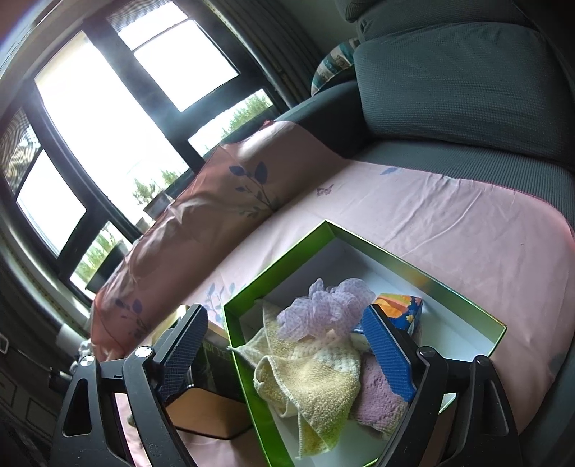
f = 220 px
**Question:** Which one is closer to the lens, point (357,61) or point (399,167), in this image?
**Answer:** The nearer one is point (399,167).

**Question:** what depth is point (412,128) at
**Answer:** Roughly 46.0 cm.

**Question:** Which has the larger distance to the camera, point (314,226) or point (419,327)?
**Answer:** Point (314,226), by depth.

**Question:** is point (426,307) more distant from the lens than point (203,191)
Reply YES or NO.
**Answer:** NO

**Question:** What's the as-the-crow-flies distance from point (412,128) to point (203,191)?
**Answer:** I get 62.3 cm.

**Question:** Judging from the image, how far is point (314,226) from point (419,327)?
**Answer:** I get 29.8 cm.

